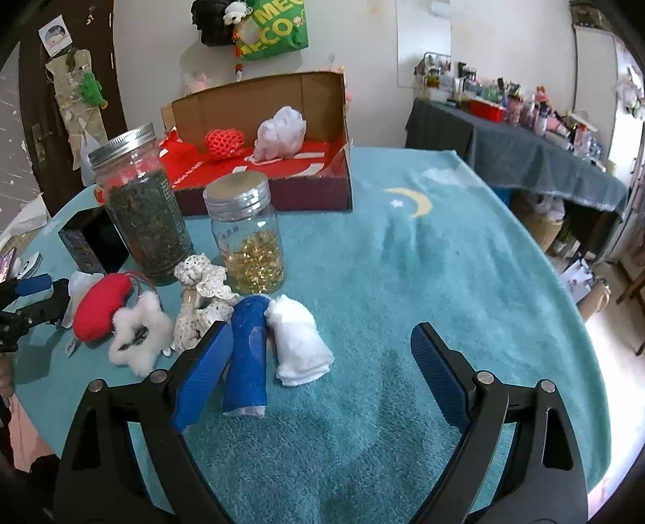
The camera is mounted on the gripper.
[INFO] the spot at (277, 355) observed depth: 0.14 meters
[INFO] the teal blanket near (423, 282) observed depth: 0.17 meters
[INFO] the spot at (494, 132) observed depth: 0.53 meters
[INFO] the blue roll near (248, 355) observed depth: 0.12 meters
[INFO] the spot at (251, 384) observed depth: 0.11 meters
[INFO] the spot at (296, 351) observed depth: 0.12 meters
